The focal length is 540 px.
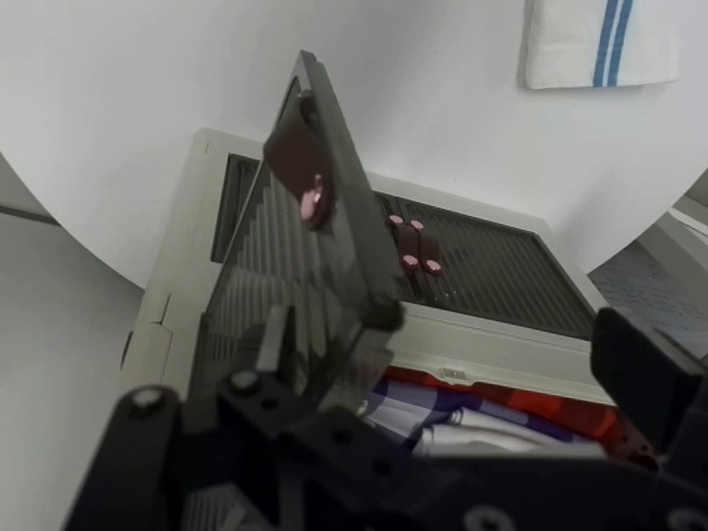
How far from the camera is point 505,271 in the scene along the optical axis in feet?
1.888

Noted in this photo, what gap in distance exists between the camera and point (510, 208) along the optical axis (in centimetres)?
70.6

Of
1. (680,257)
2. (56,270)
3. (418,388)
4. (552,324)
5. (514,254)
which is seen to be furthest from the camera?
(680,257)

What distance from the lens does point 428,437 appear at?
0.444 meters

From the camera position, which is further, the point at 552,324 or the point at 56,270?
the point at 56,270

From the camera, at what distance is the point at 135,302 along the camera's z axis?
2.581 ft

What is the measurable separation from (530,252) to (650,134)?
21.0cm

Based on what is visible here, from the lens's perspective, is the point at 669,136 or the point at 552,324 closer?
the point at 552,324

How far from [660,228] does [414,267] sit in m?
0.709

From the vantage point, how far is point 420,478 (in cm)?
8.2

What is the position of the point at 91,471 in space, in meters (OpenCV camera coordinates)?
(-0.043, 0.034, 0.088)

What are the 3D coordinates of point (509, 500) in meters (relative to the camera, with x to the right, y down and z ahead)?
(0.024, 0.036, 0.084)

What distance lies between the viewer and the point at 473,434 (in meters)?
0.446

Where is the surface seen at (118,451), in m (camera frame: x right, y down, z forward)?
(-0.041, 0.032, 0.092)

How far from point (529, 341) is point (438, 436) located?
117mm

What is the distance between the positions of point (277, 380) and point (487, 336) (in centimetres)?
36.8

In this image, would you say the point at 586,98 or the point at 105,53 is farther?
the point at 586,98

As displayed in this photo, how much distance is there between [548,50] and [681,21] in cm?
15.3

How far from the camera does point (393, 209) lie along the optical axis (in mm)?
600

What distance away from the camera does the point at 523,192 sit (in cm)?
69.4

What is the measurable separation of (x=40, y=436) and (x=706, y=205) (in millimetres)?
1895

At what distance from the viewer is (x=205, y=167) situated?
1.788 feet

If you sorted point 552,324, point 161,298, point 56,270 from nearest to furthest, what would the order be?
point 161,298, point 552,324, point 56,270
